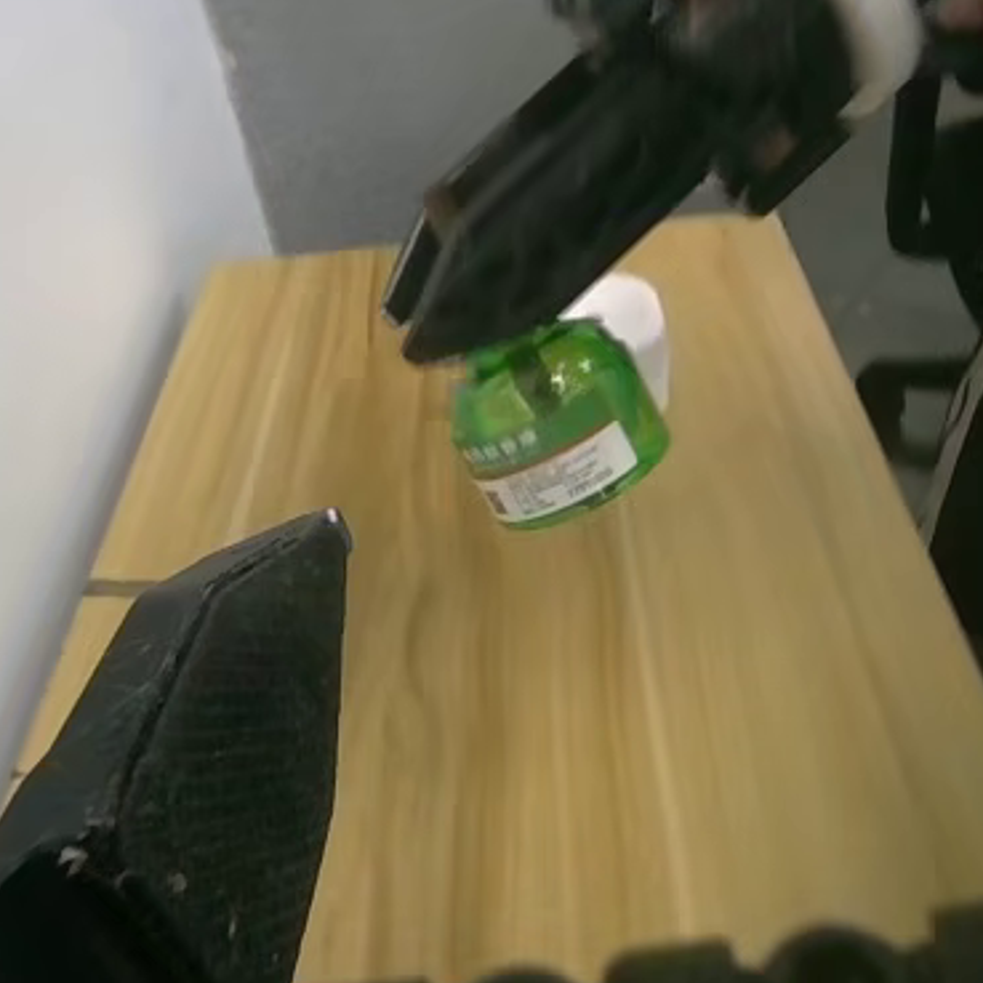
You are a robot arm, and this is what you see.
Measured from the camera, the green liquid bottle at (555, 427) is 218mm away.
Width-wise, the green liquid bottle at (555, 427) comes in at 41mm.
